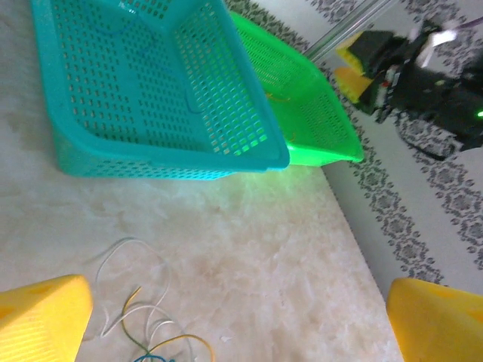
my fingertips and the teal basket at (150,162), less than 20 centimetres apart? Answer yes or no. Yes.
